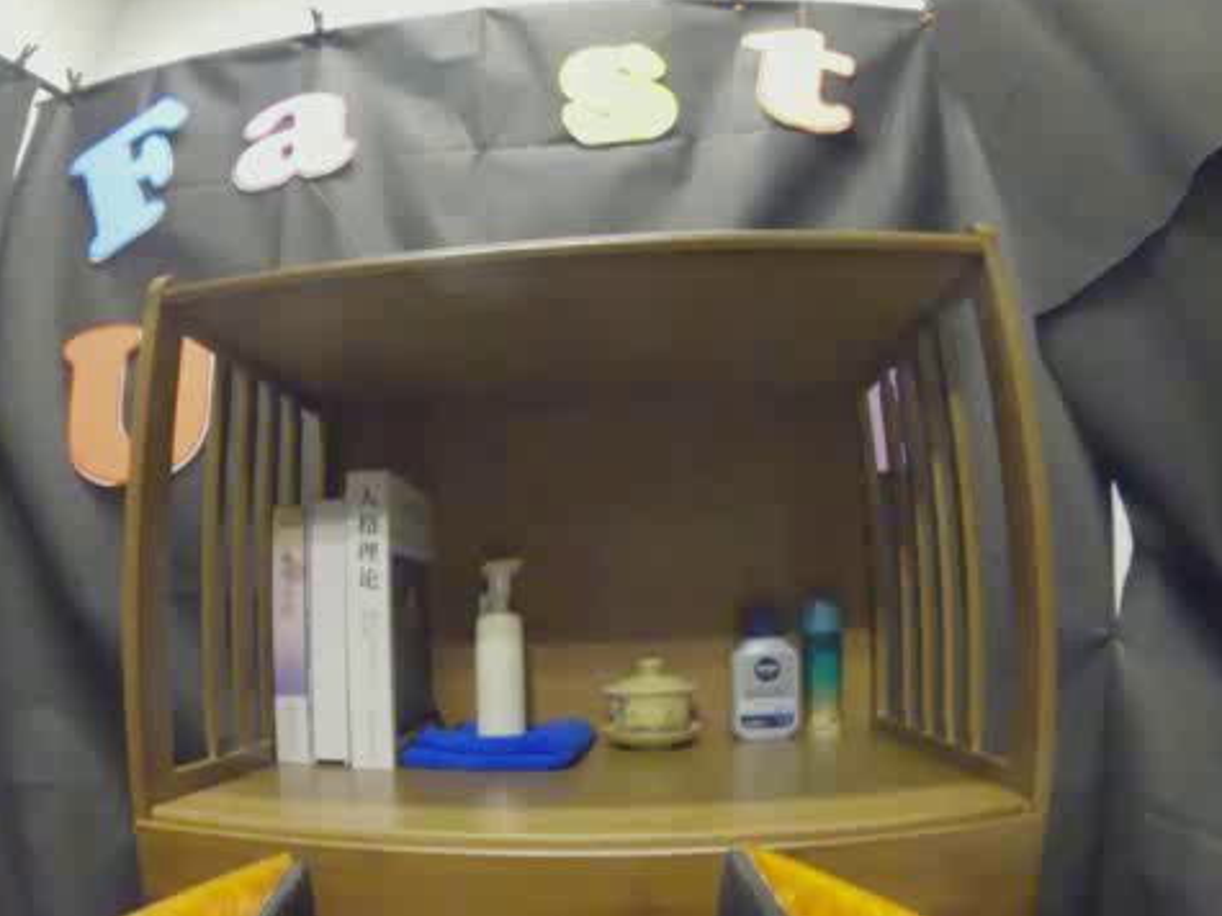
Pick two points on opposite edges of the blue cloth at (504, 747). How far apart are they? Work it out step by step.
True size ≈ 14.8 cm
Opposite edges: (404, 752), (589, 744)
Apparent size = √((589 - 404)² + (752 - 744)²) = 185 px
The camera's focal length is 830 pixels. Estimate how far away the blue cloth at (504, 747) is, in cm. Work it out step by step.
Distance from the camera = focal length × true size / apparent size = 830 × 14.8 / 185 = 66.4 cm
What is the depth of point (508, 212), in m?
1.21
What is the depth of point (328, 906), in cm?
42.2
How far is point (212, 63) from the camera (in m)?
1.30
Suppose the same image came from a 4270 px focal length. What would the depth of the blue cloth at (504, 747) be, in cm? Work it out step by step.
Distance from the camera = focal length × true size / apparent size = 4270 × 14.8 / 185 = 341.6 cm
